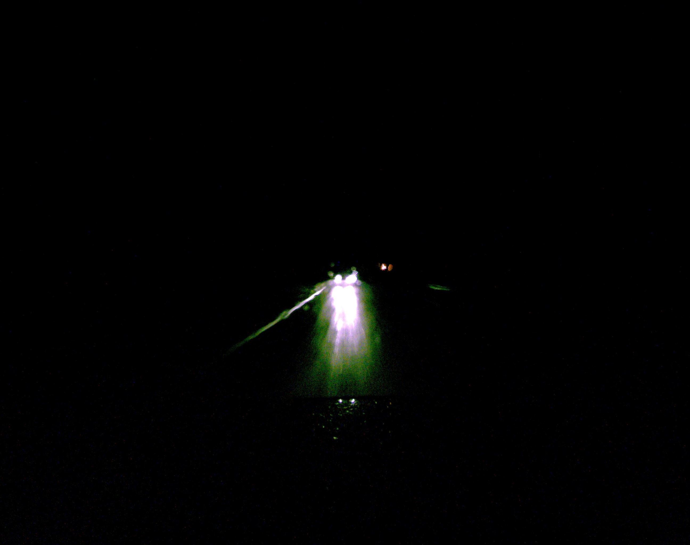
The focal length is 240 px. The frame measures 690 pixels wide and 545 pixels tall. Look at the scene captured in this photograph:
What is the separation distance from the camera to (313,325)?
793 centimetres

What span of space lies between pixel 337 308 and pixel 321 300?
375cm

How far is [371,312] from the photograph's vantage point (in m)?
9.98

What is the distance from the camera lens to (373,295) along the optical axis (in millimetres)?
17339

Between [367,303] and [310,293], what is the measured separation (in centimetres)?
533

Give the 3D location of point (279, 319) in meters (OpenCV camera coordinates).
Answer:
(-2.38, 1.58, 8.62)

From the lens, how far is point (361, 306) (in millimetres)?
11640

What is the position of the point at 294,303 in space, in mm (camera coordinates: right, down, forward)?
(-2563, 1415, 12039)

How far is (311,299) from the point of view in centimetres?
1560

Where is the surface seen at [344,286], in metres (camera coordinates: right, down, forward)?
(-0.25, 1.32, 28.11)

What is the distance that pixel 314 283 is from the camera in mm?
29888

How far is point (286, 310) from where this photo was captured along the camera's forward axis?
1007 cm

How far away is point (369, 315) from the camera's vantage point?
9.53m

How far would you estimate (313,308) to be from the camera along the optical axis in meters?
11.6
